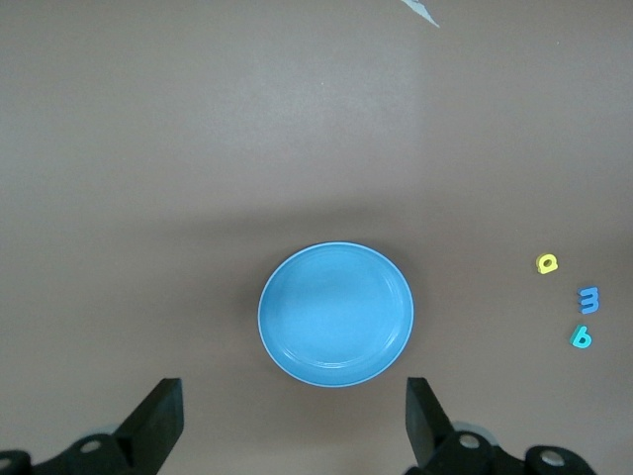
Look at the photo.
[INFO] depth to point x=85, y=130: 44 centimetres
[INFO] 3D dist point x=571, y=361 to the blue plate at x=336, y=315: 35 centimetres
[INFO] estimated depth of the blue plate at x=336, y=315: 51 centimetres
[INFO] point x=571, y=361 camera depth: 55 centimetres
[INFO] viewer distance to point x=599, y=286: 52 centimetres
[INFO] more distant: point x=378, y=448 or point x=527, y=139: point x=378, y=448
